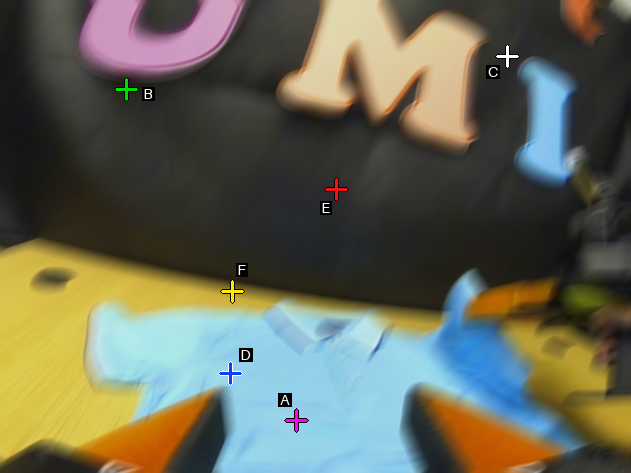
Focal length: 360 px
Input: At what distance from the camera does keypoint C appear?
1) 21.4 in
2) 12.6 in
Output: 1)
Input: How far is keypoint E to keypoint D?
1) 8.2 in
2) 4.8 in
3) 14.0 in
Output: 3)
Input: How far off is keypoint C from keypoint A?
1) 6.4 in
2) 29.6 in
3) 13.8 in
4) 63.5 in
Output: 2)
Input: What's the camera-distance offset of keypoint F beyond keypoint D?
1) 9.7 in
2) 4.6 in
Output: 1)
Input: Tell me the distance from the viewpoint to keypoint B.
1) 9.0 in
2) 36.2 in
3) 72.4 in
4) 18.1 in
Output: 4)
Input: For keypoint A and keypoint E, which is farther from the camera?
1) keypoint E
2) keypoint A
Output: 1)
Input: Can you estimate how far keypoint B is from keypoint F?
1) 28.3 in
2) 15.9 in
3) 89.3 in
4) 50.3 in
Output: 2)
